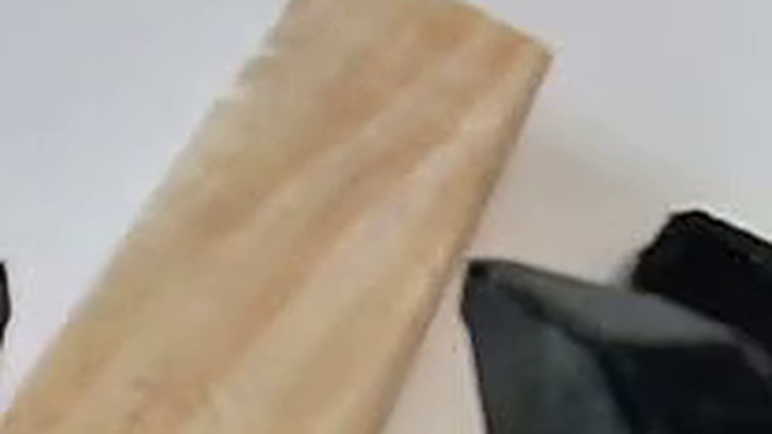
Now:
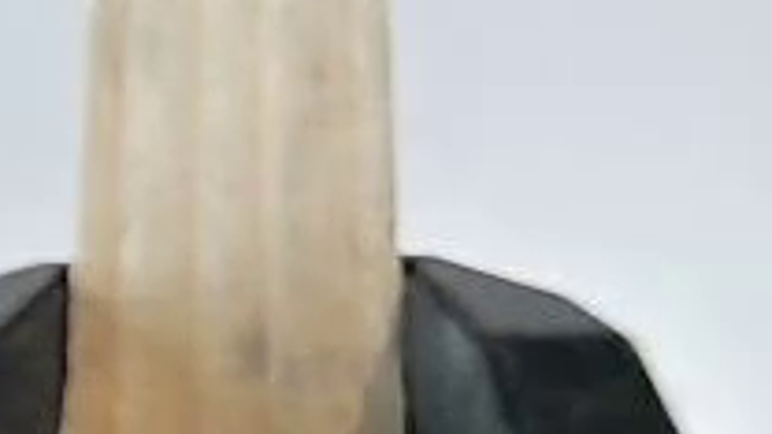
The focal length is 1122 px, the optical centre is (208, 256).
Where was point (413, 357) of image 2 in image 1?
on the gripper
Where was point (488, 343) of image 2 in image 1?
on the gripper
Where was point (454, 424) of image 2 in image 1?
on the gripper
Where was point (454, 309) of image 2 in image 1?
on the gripper
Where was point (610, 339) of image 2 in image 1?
on the gripper
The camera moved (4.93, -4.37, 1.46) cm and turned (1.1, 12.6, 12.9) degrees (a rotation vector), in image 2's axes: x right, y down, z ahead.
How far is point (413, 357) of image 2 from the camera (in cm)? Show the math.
Same point in image 1: it moves with the camera, so can't triangulate
Estimated depth ≈ 9.2 cm
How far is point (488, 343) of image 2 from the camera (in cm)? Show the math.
Same point in image 1: it moves with the camera, so can't triangulate
Estimated depth ≈ 7.5 cm
